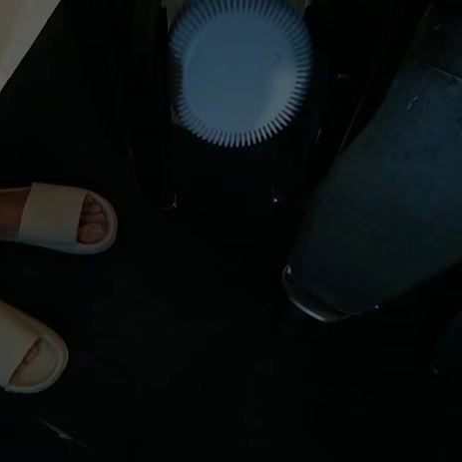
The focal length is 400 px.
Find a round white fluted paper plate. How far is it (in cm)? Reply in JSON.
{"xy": [242, 52], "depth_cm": 7.2}
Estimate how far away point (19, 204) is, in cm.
56.1
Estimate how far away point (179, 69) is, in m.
0.075
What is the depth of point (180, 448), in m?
0.528
